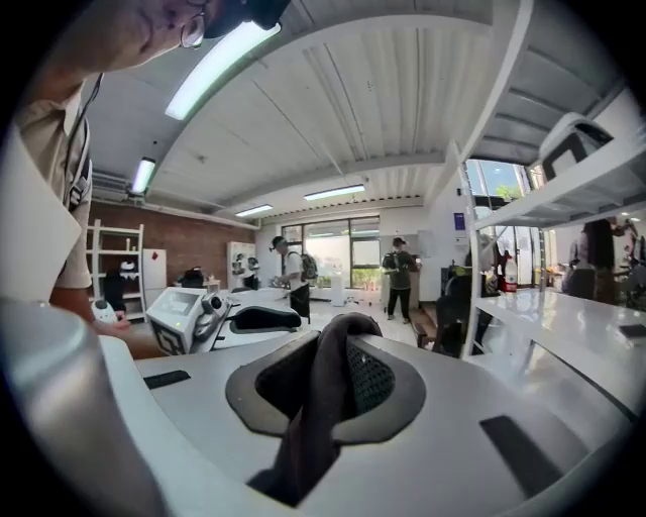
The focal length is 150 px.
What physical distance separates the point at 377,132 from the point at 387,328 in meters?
3.214

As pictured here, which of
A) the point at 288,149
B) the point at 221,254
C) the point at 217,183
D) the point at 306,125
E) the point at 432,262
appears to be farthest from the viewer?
the point at 221,254

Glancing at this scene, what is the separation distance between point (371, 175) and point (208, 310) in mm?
3338

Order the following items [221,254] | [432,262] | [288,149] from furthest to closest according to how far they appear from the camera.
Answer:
1. [221,254]
2. [432,262]
3. [288,149]

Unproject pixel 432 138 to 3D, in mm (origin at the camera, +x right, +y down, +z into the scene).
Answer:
(1448, -1686, 1576)

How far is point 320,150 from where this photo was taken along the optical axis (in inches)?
82.09

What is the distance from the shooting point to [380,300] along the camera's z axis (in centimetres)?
407.2

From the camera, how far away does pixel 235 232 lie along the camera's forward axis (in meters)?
4.807

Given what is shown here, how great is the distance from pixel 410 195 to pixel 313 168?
2693 mm

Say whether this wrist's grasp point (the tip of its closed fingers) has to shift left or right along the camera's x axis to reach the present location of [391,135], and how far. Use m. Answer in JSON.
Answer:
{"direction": "right", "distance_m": 0.851}

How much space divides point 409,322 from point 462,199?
352.3 centimetres

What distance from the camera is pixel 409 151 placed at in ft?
6.433

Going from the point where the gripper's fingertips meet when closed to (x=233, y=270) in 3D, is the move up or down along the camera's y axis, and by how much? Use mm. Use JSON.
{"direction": "down", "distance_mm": 334}

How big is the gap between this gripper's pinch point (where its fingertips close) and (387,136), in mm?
2498

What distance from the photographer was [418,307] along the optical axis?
3.380 metres

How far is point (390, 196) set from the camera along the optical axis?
12.500 feet

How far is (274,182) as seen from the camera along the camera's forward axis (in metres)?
2.952

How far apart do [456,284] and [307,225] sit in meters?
4.783

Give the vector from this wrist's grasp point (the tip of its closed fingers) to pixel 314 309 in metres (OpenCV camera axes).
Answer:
(-0.412, 1.346, 3.915)

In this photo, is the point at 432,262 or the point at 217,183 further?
the point at 432,262

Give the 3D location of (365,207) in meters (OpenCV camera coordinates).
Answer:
(1.030, -1.449, 4.172)

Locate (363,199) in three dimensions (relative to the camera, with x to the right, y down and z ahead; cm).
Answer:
(96.0, -165.9, 408.8)

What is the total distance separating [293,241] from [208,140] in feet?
12.540

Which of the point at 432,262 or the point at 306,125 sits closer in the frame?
the point at 306,125

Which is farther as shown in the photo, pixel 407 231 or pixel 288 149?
pixel 407 231

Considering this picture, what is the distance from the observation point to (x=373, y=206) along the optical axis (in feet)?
13.476

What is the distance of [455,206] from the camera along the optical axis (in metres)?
3.273
